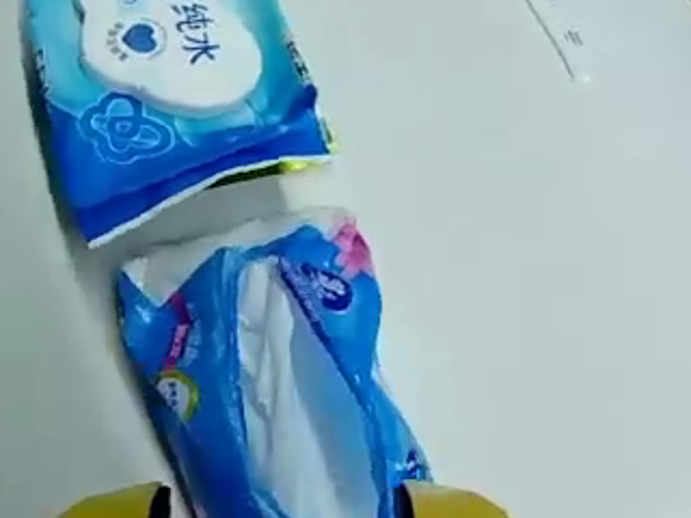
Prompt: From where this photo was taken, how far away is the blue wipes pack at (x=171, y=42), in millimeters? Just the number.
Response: 160

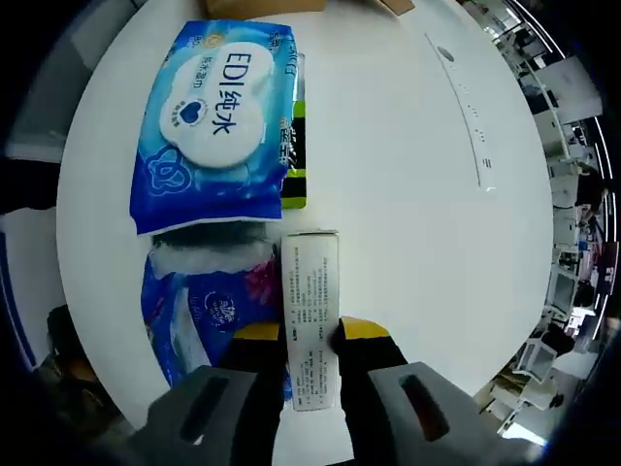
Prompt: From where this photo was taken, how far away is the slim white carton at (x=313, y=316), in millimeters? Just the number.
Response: 98

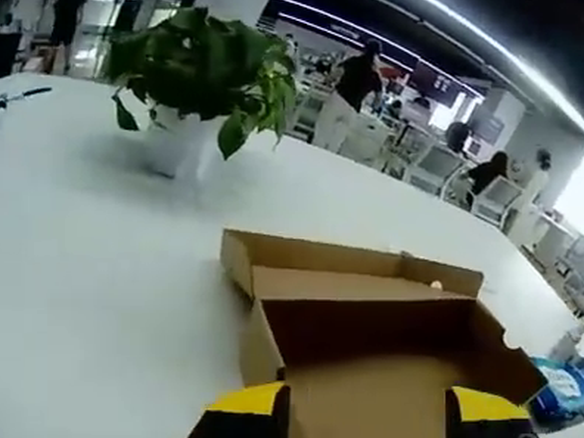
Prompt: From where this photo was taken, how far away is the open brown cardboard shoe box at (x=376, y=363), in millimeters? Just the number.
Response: 312

